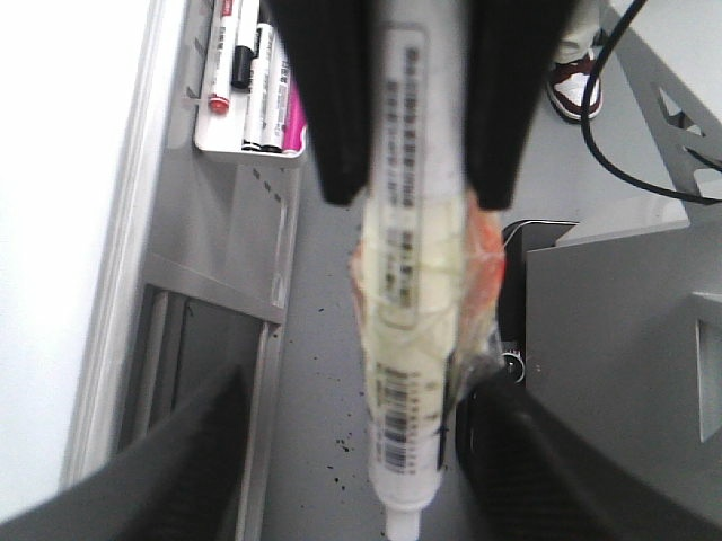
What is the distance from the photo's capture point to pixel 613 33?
370mm

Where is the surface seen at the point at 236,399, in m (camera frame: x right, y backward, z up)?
(-0.022, -0.098, -0.027)

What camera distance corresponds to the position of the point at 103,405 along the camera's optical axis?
243 mm

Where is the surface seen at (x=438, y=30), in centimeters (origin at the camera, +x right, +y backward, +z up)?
(0.9, -6.4, 2.5)

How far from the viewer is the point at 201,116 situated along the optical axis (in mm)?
438

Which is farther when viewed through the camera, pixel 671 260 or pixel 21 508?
pixel 671 260

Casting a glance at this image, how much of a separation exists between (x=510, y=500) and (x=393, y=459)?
0.020 metres

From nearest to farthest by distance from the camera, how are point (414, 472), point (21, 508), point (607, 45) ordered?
point (414, 472) → point (21, 508) → point (607, 45)

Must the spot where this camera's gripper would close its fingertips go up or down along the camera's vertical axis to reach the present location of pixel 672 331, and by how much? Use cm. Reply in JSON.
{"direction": "down", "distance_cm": 4.5}

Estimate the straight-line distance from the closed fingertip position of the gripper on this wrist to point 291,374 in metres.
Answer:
0.821

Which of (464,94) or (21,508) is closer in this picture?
(464,94)

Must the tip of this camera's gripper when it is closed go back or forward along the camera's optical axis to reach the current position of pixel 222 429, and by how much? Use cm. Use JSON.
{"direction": "back", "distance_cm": 2.5}

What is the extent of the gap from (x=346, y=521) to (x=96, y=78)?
842 mm

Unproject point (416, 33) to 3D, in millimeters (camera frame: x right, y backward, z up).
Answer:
(6, -64, 25)

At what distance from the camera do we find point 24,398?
0.734 ft

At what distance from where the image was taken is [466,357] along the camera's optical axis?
95mm

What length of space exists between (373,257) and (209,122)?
39.6 centimetres

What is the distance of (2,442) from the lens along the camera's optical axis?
21.7cm

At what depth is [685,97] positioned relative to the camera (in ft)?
1.296

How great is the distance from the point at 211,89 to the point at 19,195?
9.74 inches

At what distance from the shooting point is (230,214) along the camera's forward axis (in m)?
0.517

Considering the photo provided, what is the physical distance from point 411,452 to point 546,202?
1.152m

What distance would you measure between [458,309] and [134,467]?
0.051 meters

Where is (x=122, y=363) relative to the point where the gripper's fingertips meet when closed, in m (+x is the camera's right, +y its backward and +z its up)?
(-0.106, -0.133, -0.018)

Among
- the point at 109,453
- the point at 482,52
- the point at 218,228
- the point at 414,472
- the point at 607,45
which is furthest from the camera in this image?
the point at 218,228

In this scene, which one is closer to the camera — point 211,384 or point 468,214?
point 468,214

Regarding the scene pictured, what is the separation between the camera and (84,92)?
24.6cm
